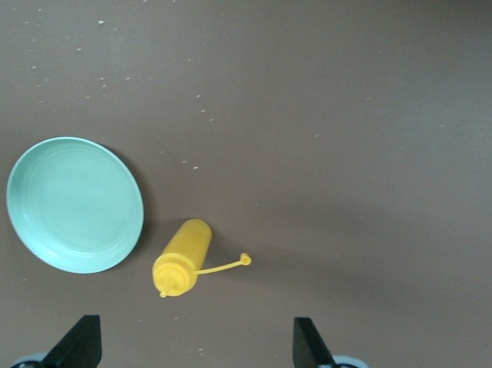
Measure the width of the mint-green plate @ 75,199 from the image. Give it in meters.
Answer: Around 0.199 m across.
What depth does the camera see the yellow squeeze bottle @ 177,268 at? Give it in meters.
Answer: About 0.341 m from the camera.
